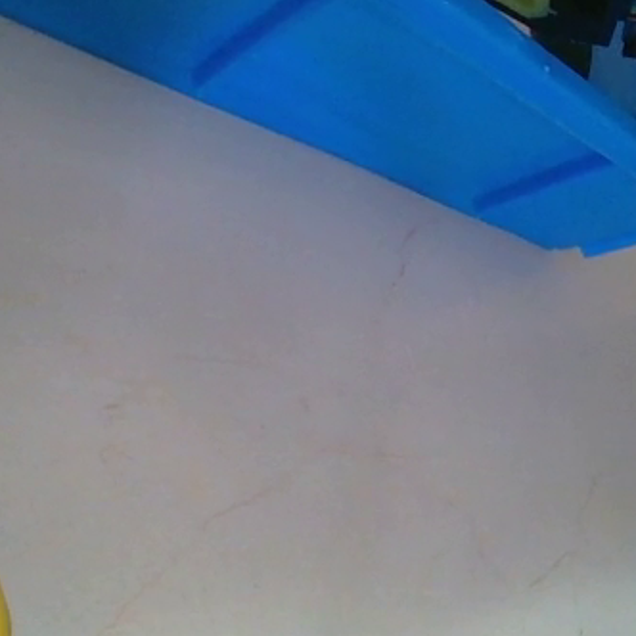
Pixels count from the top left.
what in-plane offset gets the end effector aligned with the plastic bin at column 318, row 43 in the wrist cam view
(Unit: inches)
=> 0.5 left, 1.9 up
Does the TCP fall short of the plastic bin at column 318, row 43 after 5 in along its heading?
=> Yes
